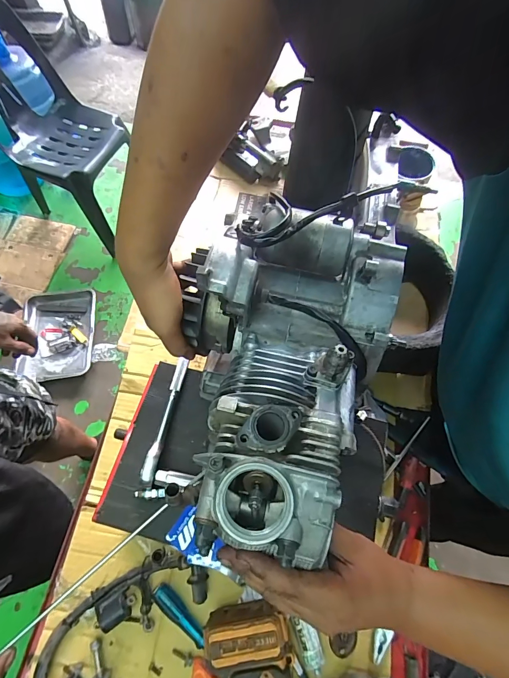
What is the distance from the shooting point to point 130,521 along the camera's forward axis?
438 millimetres

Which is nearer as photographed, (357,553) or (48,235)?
(357,553)

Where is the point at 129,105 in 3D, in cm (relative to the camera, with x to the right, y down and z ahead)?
(-71.5, -133.9, 198.0)

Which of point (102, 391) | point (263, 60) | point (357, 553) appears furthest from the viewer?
point (102, 391)

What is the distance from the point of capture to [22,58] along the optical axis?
1.479 meters

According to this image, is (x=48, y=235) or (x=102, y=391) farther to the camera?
(x=48, y=235)

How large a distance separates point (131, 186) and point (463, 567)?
1.402 meters

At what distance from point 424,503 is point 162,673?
49.3cm

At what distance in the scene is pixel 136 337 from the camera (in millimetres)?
680

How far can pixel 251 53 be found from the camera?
0.786 feet

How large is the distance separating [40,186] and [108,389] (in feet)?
3.232

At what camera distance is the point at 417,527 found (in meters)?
0.596

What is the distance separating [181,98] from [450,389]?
1.225 feet

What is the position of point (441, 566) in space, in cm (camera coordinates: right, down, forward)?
(60.5, 73.5, 111.5)

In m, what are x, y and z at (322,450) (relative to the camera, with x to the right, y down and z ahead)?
(0.054, 0.089, 0.276)

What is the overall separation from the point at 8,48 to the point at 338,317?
189.8 cm

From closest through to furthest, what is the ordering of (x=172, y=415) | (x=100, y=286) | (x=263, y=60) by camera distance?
(x=263, y=60)
(x=172, y=415)
(x=100, y=286)

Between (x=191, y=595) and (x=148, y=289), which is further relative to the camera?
(x=191, y=595)

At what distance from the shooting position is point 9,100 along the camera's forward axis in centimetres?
125.9

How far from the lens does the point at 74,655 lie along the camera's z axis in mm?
514

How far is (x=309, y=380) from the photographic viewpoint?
31.6cm

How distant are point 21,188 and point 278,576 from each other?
196.5 cm

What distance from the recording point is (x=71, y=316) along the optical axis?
1.435 meters
